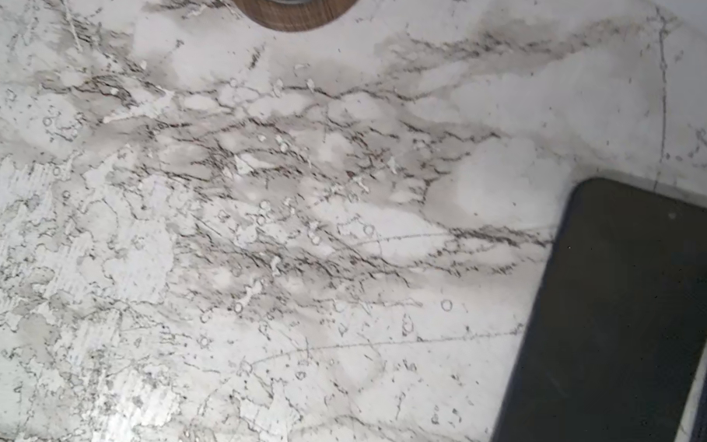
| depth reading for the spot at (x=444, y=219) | 11.0 in |
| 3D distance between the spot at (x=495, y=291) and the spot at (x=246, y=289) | 5.1 in |
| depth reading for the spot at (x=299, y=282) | 11.1 in |
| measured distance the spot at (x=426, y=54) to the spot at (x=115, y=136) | 7.3 in |
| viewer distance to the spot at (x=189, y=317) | 11.2 in |
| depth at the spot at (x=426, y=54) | 11.3 in |
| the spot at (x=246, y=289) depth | 11.2 in |
